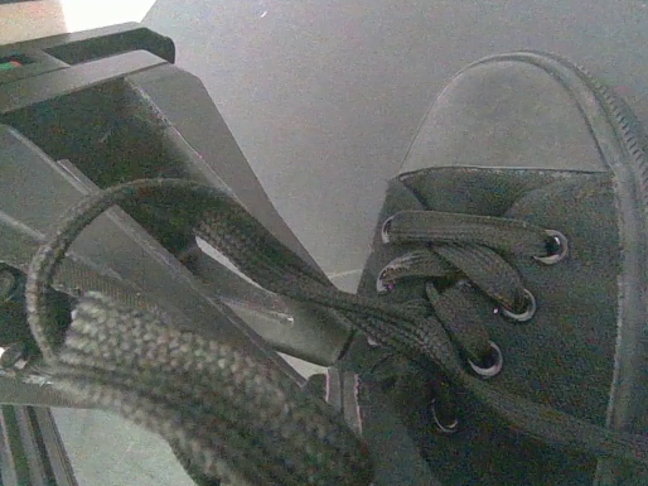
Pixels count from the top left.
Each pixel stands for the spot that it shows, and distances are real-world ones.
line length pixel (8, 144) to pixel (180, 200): 3.1 cm.
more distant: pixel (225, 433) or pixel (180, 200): Pixel (180, 200).
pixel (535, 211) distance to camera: 12.6 cm.
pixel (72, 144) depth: 10.8 cm.
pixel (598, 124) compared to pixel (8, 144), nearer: Pixel (8, 144).
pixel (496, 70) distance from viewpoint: 15.0 cm.
